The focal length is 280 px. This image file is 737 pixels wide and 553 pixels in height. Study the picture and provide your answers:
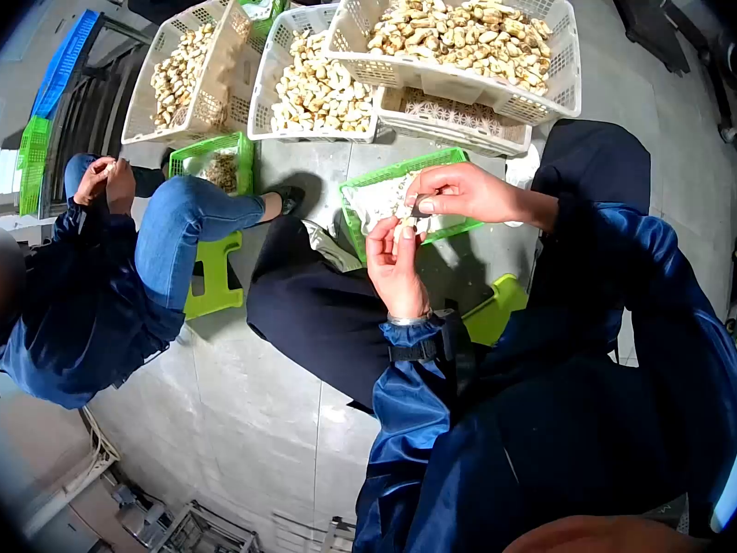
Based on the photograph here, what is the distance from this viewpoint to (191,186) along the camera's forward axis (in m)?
0.383

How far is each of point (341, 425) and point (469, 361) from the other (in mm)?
712

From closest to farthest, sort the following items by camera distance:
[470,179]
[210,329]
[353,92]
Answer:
[470,179]
[353,92]
[210,329]

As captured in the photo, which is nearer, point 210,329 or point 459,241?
point 459,241

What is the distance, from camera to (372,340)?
14.32 inches

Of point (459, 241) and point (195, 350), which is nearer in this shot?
point (459, 241)

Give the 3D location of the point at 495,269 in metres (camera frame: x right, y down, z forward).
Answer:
(0.369, -0.022, 0.768)

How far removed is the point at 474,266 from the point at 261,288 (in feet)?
2.038

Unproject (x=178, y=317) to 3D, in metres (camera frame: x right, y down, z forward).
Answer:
(-0.463, 0.100, 0.574)

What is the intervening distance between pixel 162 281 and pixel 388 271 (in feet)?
1.422

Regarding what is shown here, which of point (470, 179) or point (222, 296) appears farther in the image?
point (222, 296)

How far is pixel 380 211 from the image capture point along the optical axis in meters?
0.800

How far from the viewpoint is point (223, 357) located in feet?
3.191

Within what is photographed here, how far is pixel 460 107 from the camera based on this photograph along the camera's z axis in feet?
2.115

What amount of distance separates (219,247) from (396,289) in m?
0.671

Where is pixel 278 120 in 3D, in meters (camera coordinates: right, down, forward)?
(-0.260, -0.452, 0.702)

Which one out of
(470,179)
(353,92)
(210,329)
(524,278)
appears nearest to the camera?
(470,179)

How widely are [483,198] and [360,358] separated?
0.812 feet

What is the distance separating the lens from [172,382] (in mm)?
1030

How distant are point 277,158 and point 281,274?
2.065 feet

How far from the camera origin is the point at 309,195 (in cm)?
81.0

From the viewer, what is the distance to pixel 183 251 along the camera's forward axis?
1.425ft

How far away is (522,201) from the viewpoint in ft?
0.882
